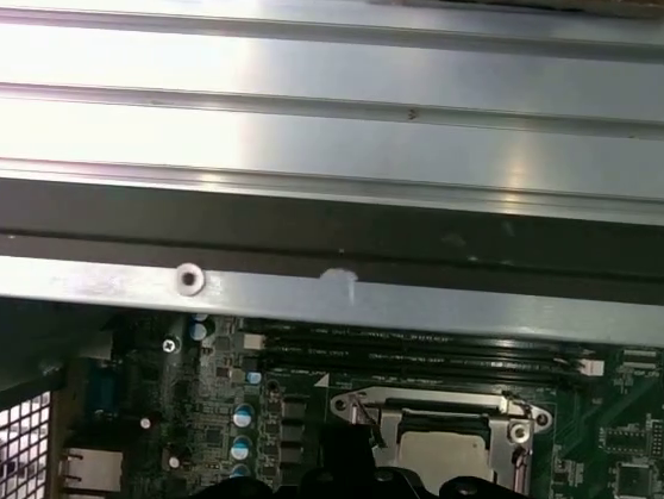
1. From the camera, how far is the point at (248,274), in cm? Roughly is fine. Answer in JSON.
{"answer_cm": 7}
2. From where this photo was taken, how far away is the point at (105,86), in cm? Roughly is fine. Answer in JSON.
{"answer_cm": 25}
3. Please compare the point at (376,306) and the point at (481,158) and say which is nearer to the camera. Answer in JSON.
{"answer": "point at (376,306)"}
4. the depth at the point at (261,280), in cm? Roughly is fine. Answer in JSON.
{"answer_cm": 7}
5. Say which is more distant from the camera: the point at (68,298) or the point at (470,123). Answer in JSON.
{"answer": "point at (470,123)"}
6. Measure the straight-line distance from the point at (470,123) to the point at (248,274). Use cm. Roughly is fine. Answer in JSON.
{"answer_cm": 21}
7. Could you tell me how far apart the point at (105,86) and the point at (481,158) really are, in cm? Roughly is fine. Answer in JSON.
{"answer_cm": 20}
